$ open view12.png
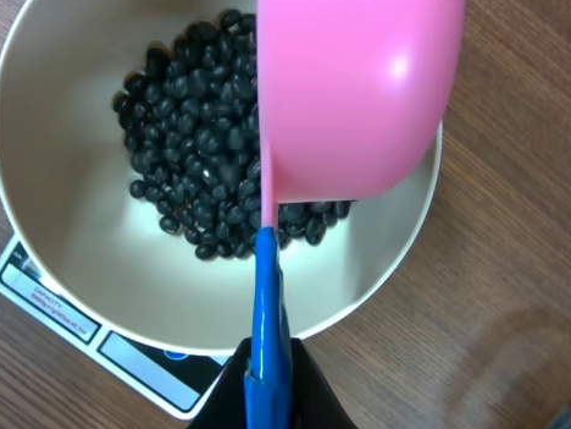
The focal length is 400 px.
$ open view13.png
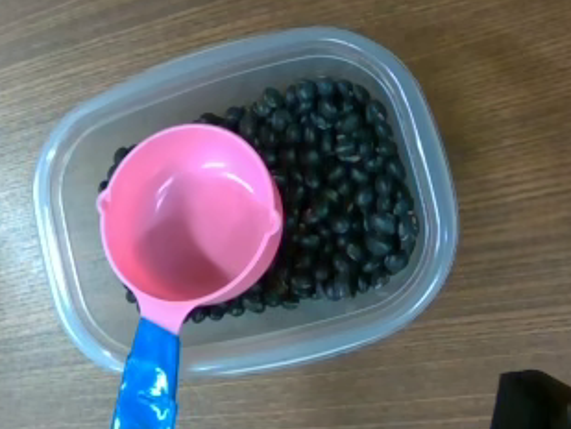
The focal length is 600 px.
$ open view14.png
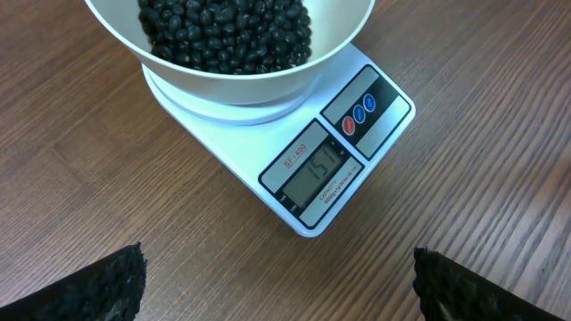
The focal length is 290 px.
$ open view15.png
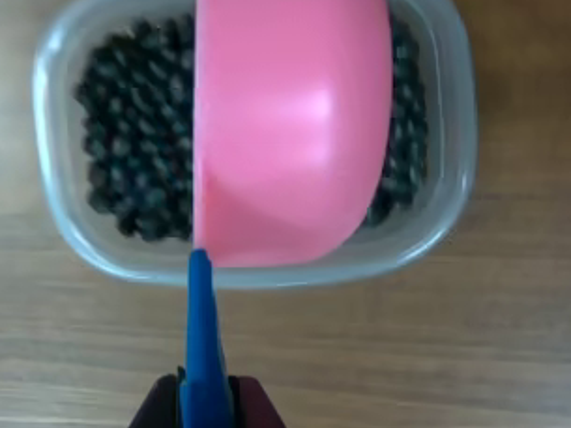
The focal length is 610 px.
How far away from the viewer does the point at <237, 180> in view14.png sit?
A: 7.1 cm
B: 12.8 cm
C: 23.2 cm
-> C
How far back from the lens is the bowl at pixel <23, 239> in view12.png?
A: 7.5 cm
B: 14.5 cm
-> B
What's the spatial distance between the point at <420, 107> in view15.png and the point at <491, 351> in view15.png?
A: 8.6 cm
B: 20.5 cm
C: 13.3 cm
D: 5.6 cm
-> C
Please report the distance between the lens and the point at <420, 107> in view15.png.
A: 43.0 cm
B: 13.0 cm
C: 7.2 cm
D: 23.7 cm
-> D
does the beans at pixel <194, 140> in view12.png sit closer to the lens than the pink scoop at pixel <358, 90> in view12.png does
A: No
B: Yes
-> A
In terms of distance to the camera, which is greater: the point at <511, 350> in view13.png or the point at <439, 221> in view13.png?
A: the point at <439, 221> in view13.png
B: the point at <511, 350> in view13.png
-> B
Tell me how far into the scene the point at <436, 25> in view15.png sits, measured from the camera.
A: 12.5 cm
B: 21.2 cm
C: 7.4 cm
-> B
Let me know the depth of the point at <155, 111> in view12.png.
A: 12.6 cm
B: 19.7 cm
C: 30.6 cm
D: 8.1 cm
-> B
